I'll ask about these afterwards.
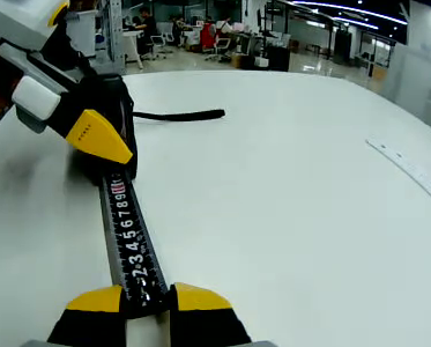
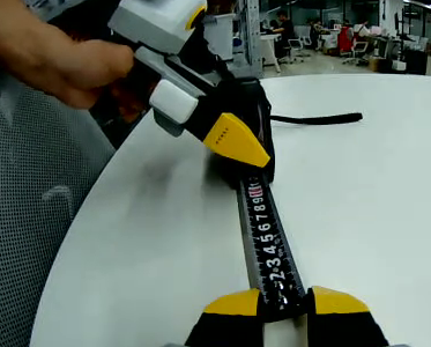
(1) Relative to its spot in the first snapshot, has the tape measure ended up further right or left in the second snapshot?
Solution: right
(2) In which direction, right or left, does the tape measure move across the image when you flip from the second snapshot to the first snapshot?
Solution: left
